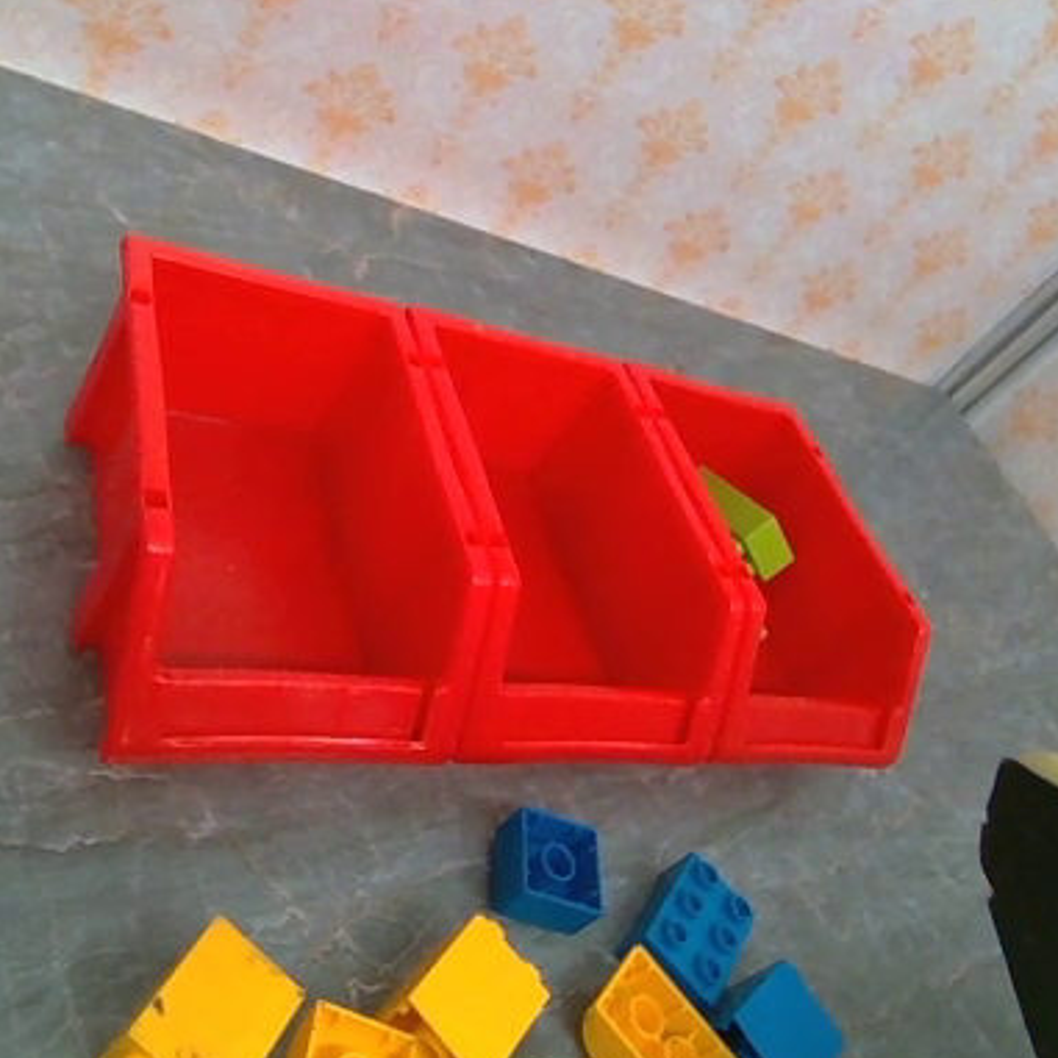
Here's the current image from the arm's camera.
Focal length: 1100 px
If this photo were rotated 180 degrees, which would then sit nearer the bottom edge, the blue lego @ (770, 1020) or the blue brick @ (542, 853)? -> the blue brick
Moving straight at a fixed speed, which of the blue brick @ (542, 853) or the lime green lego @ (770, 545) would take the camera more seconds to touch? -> the lime green lego
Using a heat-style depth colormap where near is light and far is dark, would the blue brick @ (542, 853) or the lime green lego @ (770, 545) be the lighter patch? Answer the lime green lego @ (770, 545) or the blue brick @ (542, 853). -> the blue brick
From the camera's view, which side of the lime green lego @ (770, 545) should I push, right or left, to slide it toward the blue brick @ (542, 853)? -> right
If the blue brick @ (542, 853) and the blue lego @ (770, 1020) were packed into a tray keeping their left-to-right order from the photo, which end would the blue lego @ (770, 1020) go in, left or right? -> right
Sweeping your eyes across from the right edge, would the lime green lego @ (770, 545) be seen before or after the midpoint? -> before
